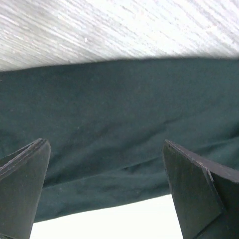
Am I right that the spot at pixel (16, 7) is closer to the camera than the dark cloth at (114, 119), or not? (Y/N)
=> Y
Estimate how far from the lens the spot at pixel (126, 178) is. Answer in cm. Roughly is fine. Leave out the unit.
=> 30
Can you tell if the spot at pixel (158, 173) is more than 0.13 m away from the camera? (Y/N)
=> Y
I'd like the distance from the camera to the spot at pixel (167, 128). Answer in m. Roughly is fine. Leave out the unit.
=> 0.29
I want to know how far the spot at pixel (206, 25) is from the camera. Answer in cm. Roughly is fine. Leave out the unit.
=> 25
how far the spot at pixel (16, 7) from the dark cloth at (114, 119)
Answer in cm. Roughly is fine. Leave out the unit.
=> 16
